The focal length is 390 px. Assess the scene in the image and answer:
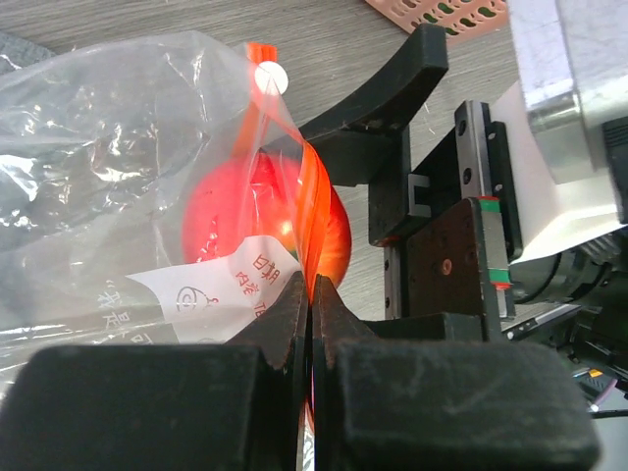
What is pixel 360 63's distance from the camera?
35.4 centimetres

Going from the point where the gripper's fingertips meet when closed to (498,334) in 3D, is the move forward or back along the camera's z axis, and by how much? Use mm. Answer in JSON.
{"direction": "back", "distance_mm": 41}

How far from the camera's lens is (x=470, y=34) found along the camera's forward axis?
0.314 metres

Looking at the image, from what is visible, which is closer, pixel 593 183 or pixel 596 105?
pixel 596 105

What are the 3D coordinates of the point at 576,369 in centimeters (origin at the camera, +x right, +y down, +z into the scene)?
(31.1, 15.7, 45.0)

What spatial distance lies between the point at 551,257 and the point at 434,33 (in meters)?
0.097

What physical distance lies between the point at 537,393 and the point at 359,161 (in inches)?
6.94

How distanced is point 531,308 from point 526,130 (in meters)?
0.395

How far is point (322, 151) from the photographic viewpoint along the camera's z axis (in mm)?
188

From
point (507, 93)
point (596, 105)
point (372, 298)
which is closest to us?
point (596, 105)

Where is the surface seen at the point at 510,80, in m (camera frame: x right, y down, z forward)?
(0.205, -0.163, 0.397)

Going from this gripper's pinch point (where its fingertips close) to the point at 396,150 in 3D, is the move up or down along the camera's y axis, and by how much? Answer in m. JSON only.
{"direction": "up", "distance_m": 0.059}

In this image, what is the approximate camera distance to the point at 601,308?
188 mm

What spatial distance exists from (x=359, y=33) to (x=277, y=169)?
0.257 m

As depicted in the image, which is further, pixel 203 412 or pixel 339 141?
pixel 339 141

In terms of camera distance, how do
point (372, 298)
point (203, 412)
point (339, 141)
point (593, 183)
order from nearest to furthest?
point (203, 412)
point (593, 183)
point (339, 141)
point (372, 298)

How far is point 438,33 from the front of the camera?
13.9 centimetres

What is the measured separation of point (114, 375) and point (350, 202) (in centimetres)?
34.3

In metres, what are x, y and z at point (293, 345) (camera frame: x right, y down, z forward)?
(-0.004, 0.023, 0.080)

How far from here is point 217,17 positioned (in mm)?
318

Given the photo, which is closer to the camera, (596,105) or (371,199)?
(596,105)

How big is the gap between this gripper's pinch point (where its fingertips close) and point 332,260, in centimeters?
1.8

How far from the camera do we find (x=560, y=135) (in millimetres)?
78

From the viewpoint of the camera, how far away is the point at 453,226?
0.427 feet

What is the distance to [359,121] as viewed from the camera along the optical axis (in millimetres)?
166

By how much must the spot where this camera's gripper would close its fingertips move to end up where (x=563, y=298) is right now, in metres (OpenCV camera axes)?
(0.111, 0.010, 0.016)
